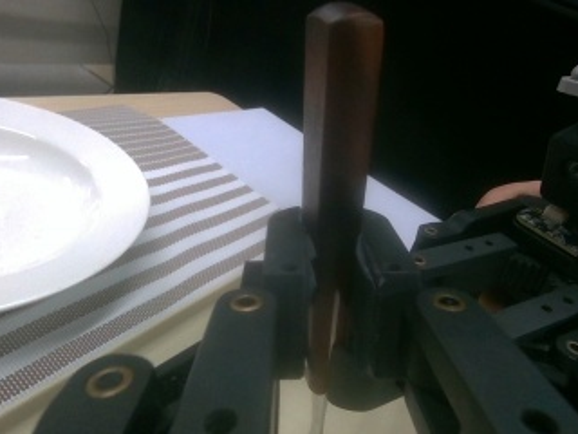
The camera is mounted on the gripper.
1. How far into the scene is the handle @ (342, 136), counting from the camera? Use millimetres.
76 millimetres.
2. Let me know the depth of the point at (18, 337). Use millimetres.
200 millimetres.
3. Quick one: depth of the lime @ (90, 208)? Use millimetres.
Not in frame.
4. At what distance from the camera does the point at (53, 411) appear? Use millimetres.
51 millimetres.
